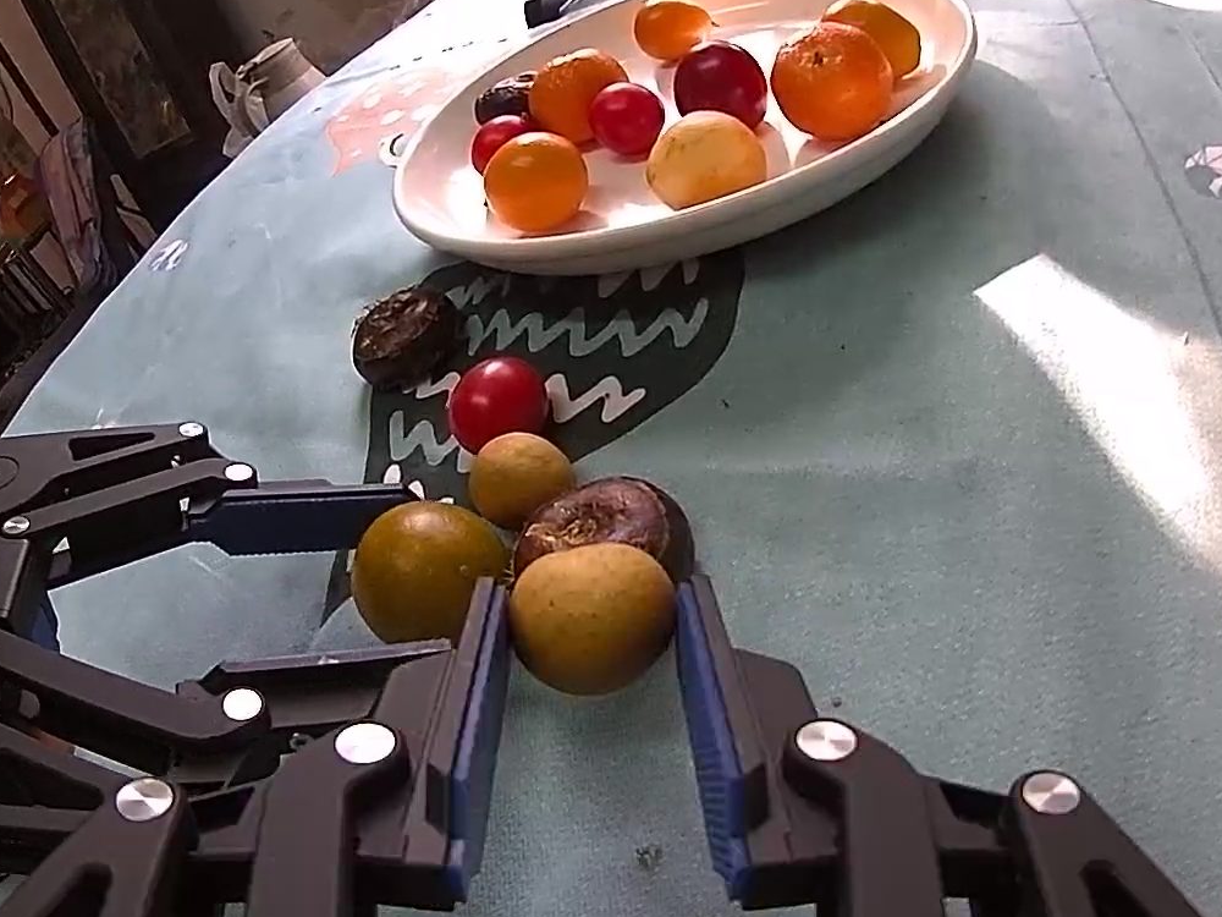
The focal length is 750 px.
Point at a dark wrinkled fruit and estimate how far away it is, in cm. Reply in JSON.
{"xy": [638, 515], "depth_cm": 16.3}
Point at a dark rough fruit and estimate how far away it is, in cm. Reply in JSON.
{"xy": [407, 333], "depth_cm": 25.8}
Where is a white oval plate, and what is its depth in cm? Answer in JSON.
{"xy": [623, 228], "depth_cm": 21.1}
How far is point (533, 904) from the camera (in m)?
0.126
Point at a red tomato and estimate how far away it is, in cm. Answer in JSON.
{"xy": [501, 393], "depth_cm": 21.0}
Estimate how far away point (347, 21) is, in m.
1.380
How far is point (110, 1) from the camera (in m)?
1.262
